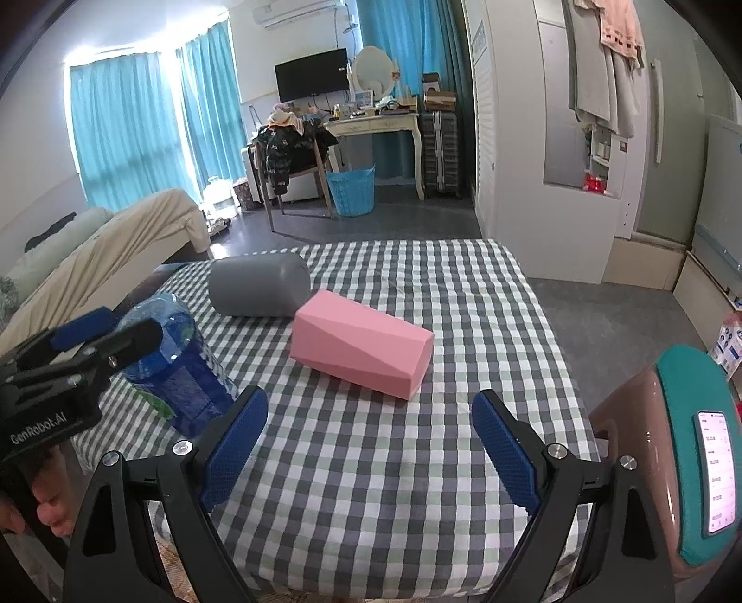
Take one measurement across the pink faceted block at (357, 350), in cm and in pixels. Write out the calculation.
True span ≈ 5.7 cm
Opposite edges: (346, 381), (374, 309)
Apparent span = √((374 - 346)² + (381 - 309)²) = 77 px
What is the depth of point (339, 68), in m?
1.844
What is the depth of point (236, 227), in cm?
224.3
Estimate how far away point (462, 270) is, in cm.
34.4
